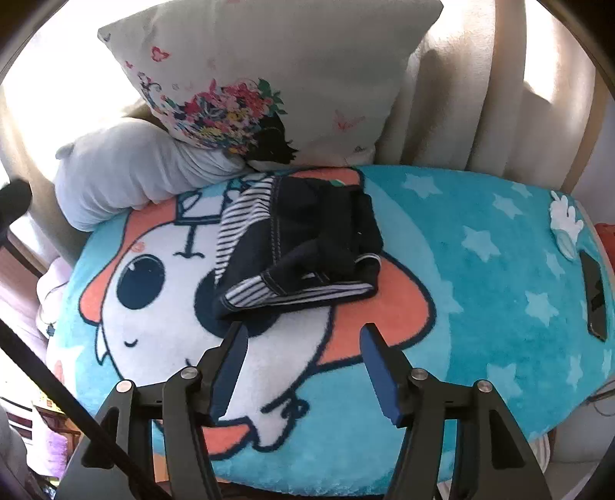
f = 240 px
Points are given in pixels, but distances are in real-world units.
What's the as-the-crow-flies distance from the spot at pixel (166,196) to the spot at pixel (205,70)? 9.5 inches
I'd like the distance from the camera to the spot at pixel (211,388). 2.7 inches
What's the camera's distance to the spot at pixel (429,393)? 2.4 inches
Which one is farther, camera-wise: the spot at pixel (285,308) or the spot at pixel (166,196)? the spot at pixel (166,196)
